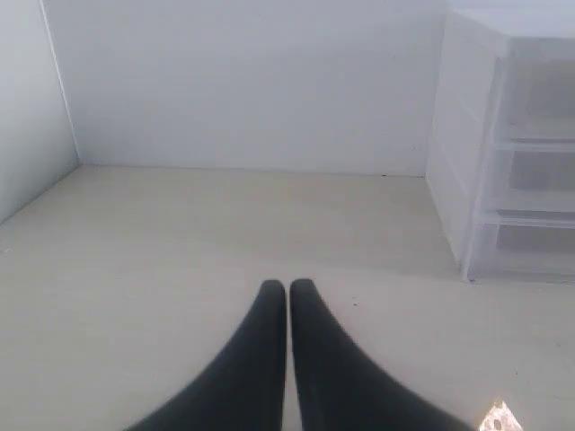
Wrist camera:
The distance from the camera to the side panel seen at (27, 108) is 0.646 metres.
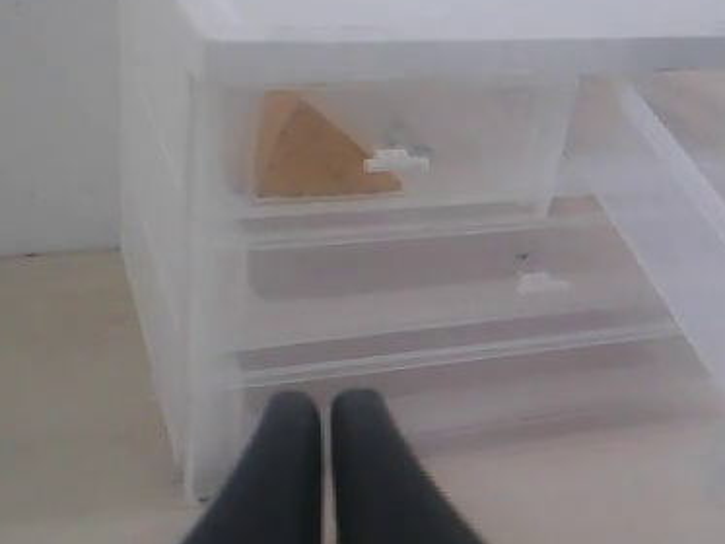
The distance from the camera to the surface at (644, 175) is 0.477 metres.
